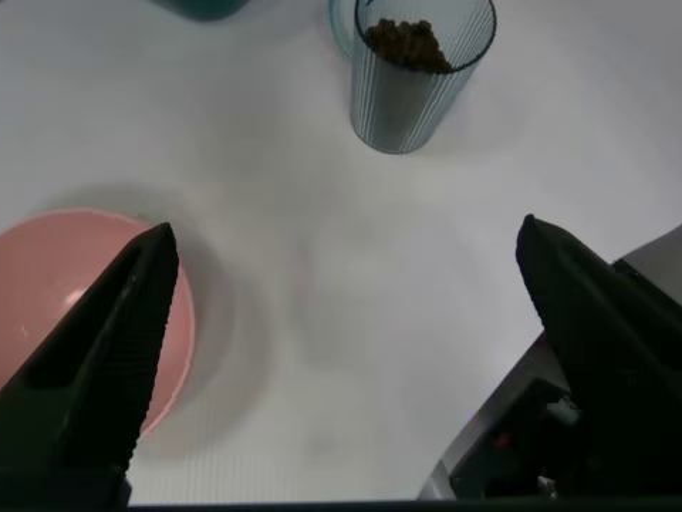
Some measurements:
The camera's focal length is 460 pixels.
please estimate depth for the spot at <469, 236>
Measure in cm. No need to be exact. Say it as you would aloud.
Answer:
thirty-five centimetres
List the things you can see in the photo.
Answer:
A pink bowl, a ribbed cup with brown bits in it, parts of two bluish-green objects at the top edge, a white table and dark gripper fingers.
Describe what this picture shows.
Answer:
A view from a gripper with two dark fingers over a white table, with a pink bowl at the left and a ribbed, see-through cup holding brown bits near the top.
